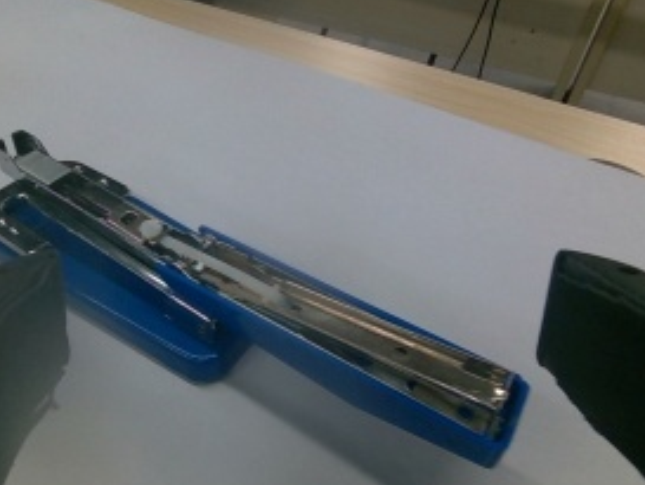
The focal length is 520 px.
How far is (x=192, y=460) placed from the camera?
0.152 meters

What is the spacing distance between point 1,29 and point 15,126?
158 millimetres

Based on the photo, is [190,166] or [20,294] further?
[190,166]

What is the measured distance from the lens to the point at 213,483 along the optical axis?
0.486ft

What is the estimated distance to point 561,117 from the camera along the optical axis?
0.367 meters

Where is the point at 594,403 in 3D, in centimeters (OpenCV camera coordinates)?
(4.3, 2.6, 8.9)

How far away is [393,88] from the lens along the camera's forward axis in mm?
381

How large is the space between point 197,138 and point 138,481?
185 millimetres

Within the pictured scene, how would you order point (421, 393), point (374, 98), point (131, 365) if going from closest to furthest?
point (421, 393)
point (131, 365)
point (374, 98)

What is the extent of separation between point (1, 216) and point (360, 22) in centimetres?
136.2

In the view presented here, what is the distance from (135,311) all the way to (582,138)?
0.988 ft

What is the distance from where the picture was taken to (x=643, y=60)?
1.217 meters

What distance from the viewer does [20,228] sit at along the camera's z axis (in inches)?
7.61

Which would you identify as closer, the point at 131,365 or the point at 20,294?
the point at 20,294

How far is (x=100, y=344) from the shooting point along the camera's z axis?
177 mm

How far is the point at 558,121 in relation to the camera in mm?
362

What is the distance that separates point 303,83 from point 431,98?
9.8cm

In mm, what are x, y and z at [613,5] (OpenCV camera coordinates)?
(616, -508, 1179)

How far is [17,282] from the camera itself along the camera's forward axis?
0.216 ft

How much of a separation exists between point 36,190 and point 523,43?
1325mm

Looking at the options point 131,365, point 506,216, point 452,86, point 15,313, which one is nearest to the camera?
point 15,313

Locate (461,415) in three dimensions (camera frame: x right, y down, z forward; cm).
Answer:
(3.4, 4.3, 13.4)

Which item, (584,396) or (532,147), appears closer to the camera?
(584,396)
